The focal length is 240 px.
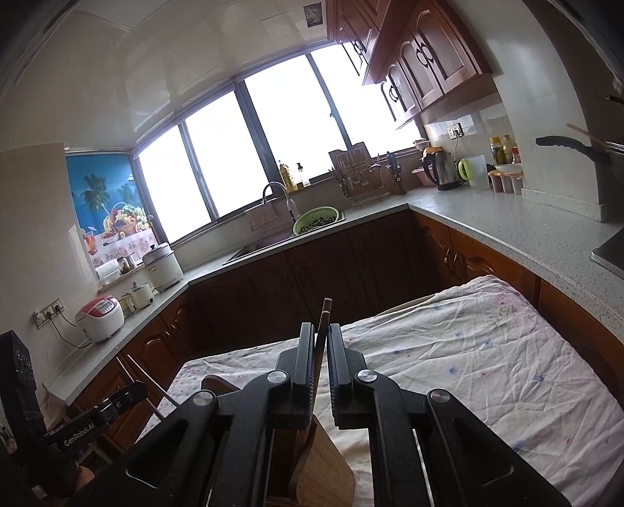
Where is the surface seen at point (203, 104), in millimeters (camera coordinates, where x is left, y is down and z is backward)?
(1045, -1500, -1645)

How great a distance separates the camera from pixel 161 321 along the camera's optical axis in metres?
1.111

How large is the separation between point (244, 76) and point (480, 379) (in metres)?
2.409

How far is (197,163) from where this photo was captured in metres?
1.880

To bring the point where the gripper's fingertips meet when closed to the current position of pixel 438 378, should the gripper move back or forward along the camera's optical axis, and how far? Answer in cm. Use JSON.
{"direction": "forward", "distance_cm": 14.6}

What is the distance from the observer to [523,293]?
0.385 meters

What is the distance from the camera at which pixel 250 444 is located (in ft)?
0.153

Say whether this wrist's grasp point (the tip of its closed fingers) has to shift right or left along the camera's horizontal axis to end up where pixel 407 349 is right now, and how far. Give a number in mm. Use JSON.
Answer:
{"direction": "right", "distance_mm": 145}

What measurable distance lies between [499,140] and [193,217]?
7.940 feet

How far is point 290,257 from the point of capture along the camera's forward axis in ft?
4.313

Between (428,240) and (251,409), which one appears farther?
(428,240)

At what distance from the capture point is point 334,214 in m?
1.502

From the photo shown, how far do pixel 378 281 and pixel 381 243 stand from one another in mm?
224

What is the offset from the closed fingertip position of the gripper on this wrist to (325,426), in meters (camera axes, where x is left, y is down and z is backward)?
(-0.010, 0.177, -0.144)

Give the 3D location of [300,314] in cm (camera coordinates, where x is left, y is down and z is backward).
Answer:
(9.9, 28.3, -144.8)

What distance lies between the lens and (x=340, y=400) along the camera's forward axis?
0.230 feet

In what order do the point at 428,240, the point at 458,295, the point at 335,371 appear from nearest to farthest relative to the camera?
the point at 335,371 < the point at 458,295 < the point at 428,240

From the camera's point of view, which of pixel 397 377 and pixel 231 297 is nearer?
pixel 397 377

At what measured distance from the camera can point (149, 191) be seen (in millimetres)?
1970

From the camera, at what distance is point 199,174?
190.4 cm

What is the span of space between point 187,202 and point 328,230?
1.574 meters

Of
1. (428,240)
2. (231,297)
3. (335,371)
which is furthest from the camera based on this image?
(231,297)

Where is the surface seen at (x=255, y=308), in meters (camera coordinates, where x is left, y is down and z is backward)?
(0.386, 0.253, -1.452)

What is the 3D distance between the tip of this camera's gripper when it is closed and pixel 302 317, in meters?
1.358

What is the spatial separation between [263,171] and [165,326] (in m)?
1.434

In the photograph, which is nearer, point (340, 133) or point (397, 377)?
point (397, 377)

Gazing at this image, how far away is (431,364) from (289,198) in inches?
59.51
